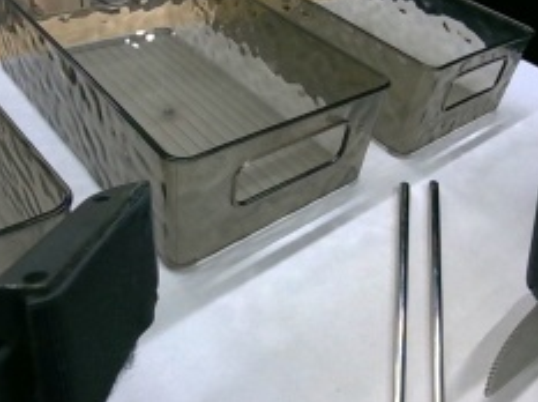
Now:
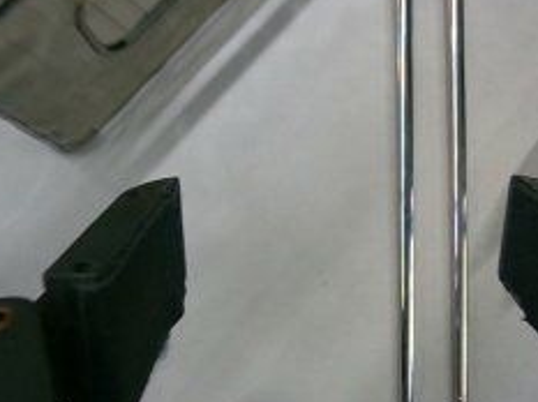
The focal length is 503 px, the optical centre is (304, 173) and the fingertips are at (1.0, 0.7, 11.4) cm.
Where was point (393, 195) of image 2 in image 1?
[392, 342]
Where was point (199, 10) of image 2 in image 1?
[281, 209]
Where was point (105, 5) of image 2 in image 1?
[248, 175]
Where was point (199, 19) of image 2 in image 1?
[277, 216]
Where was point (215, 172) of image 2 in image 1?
[270, 302]
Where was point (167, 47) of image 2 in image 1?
[258, 222]
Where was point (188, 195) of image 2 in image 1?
[247, 311]
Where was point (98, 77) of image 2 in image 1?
[221, 219]
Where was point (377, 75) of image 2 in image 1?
[384, 270]
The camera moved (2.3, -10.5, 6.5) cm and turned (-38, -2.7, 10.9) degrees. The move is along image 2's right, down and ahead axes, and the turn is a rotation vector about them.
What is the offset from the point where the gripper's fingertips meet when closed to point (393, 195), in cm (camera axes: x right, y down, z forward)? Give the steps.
Match in image 1: (392, 342)
Lens distortion: small
Without the rotation = (392, 342) rotated by (38, 2.7, -10.9) degrees = (417, -26)
Disparity in y = -26 - 195 = -221 px
Pixels from centre = -26 - 173 = -199 px
Depth = (focal length · move down - pixels from centre · move ahead) / disparity = (503 · (-10.5) - (-199) · 6.5) / (-221) = (-5281.5 - (-1293.5)) / (-221) = -3988 / (-221) = 18.0 cm
Right of the camera = (x - centre x) · depth / focal length = (393 - 304) · 18.0 / 503 = 3.2 cm
Down from the camera = (y - centre y) · depth / focal length = (195 - 173) · 18.0 / 503 = 0.8 cm
From the fingertips = (right, down, depth) - fingertips = (3.2, 0.8, 18.0) - (1.0, 0.7, 11.4) = (2.2, 0.1, 6.6) cm
Between the fingers? no
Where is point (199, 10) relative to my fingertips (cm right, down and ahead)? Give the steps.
Match in image 1: (281, 209)
Lens distortion: small
Without the rotation = (281, 209) rotated by (38, 2.7, -10.9) degrees = (275, -160)
Disparity in y = -160 - 10 = -170 px
Pixels from centre = -160 - 173 = -333 px
Depth = (focal length · move down - pixels from centre · move ahead) / disparity = (503 · (-10.5) - (-333) · 6.5) / (-170) = (-5281.5 - (-2164.5)) / (-170) = -3117 / (-170) = 18.3 cm
Right of the camera = (x - centre x) · depth / focal length = (199 - 304) · 18.3 / 503 = -3.8 cm
Down from the camera = (y - centre y) · depth / focal length = (10 - 173) · 18.3 / 503 = -5.9 cm
From the fingertips = (right, down, depth) - fingertips = (-3.8, -5.9, 18.3) - (1.0, 0.7, 11.4) = (-4.8, -6.6, 6.9) cm
Between the fingers? no
